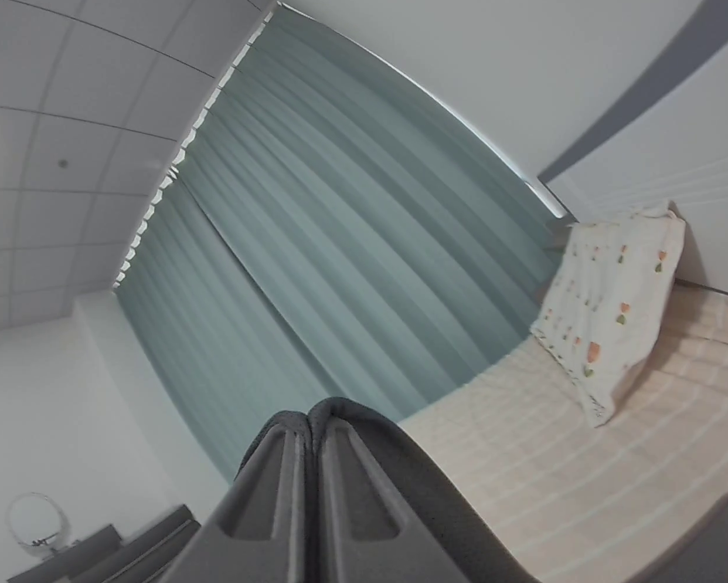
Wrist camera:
If I'm looking through this camera, how far away is the surface at x=398, y=105?
A) 1.05m B) 1.51m
B
how about the surface at x=104, y=291, is it farther than 5.3m from the camera
A) No B) Yes
A
Estimate the camera's range to the surface at x=429, y=356.
A) 2.58m B) 3.95m C) 1.69m D) 6.04m
C
Straight-line distance, the surface at x=204, y=321 to the surface at x=126, y=16?
A) 4.44m B) 2.20m
B
Which is closer to where the photo was taken from, the surface at x=320, y=292 or the surface at x=204, y=321?
A) the surface at x=320, y=292 B) the surface at x=204, y=321
A
For this photo, is the surface at x=106, y=196 or the surface at x=126, y=16 closer to the camera?
A) the surface at x=126, y=16 B) the surface at x=106, y=196
A
How far is it from the surface at x=429, y=356 over to the surface at x=320, y=292?
A) 1.09m B) 1.64m C) 0.73m
C
